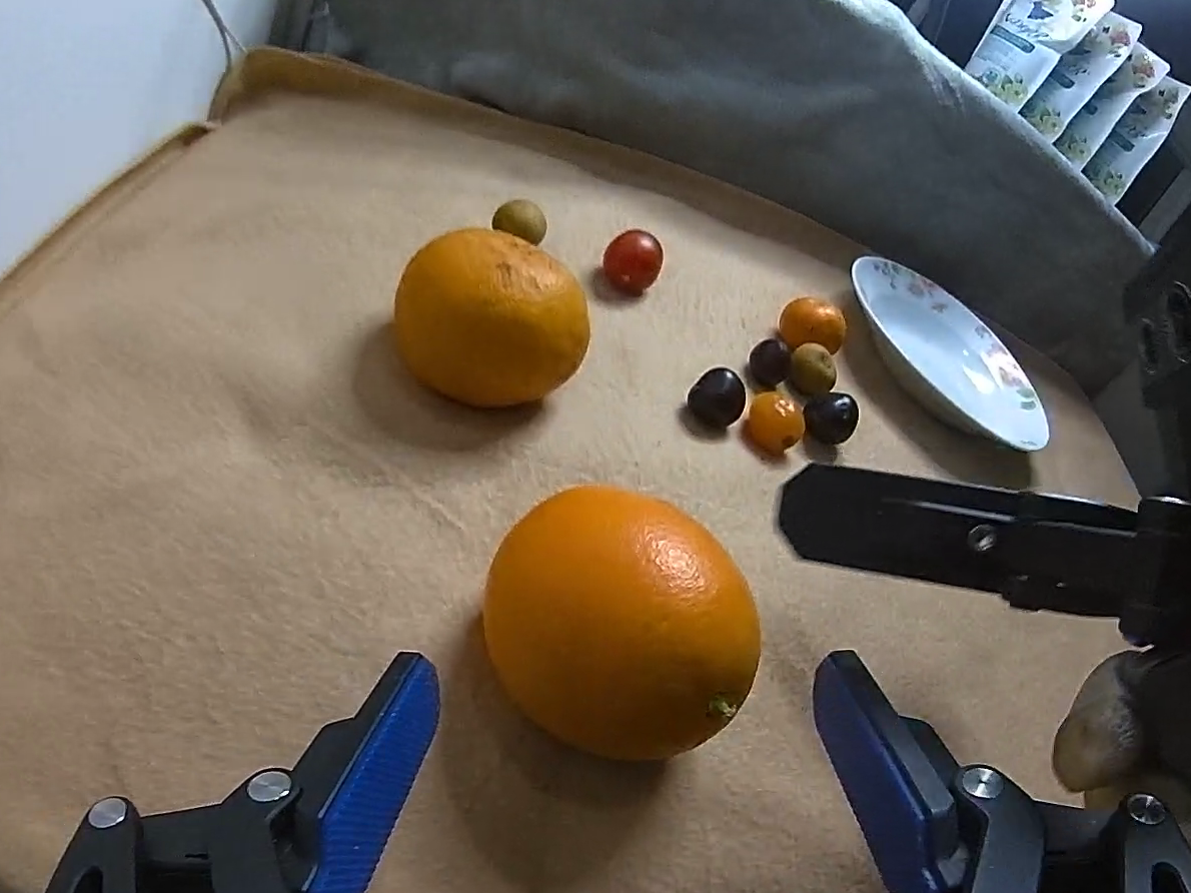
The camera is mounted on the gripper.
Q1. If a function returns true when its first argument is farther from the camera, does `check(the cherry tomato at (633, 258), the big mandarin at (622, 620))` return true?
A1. yes

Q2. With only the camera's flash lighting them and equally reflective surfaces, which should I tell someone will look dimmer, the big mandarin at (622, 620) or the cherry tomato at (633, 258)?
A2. the cherry tomato

